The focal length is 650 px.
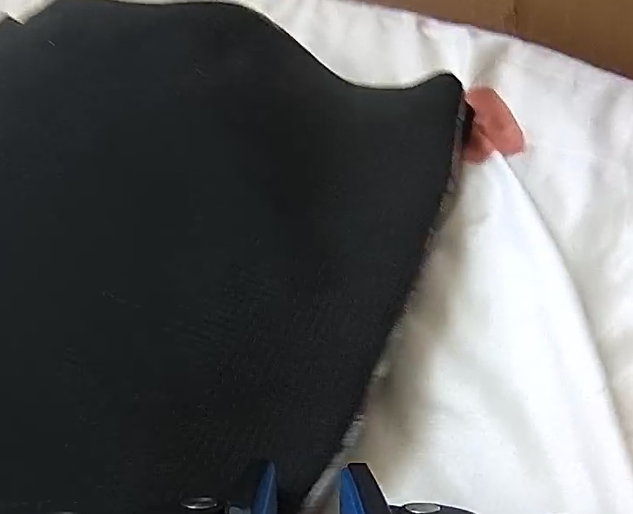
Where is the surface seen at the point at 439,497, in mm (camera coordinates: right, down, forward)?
(38, 73, 188)

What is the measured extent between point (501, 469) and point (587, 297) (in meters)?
0.083

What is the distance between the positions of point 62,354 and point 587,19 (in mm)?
328

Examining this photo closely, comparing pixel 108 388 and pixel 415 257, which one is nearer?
pixel 108 388

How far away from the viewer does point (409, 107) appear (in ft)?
0.943

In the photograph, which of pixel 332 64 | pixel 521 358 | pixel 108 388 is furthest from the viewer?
pixel 332 64

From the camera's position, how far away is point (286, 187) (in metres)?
0.243

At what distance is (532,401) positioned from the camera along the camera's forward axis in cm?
20.5

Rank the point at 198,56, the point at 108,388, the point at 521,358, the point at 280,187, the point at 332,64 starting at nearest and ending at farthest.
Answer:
the point at 108,388 < the point at 521,358 < the point at 280,187 < the point at 198,56 < the point at 332,64

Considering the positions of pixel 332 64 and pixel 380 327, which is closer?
pixel 380 327

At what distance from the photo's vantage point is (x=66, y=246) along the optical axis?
0.225 meters

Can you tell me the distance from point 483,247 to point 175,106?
0.452 ft

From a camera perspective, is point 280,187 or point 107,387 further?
point 280,187

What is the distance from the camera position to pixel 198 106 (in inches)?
10.38

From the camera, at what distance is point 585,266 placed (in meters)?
0.246

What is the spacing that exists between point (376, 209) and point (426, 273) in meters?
0.031

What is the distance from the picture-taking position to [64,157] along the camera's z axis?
0.251 metres

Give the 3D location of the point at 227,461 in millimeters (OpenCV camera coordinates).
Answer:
(-25, 57, 176)

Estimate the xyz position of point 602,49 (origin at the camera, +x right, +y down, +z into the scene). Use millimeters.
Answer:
(167, -127, 347)

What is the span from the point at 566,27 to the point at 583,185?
0.454 feet

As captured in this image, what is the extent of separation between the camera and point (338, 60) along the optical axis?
0.357 metres

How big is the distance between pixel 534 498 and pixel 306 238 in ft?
0.382

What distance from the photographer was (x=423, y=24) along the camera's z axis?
373mm
